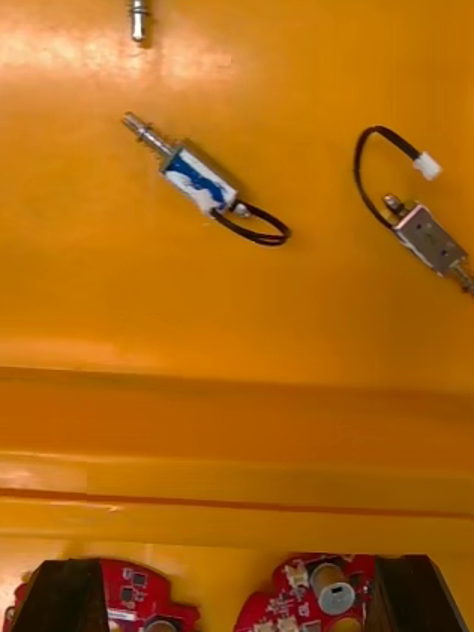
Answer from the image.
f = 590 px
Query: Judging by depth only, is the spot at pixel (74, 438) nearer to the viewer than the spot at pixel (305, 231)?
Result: yes
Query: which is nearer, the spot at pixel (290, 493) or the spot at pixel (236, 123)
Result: the spot at pixel (290, 493)
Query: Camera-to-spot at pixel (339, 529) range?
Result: about 20.5 centimeters
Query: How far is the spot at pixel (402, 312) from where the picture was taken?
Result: about 25.4 centimeters
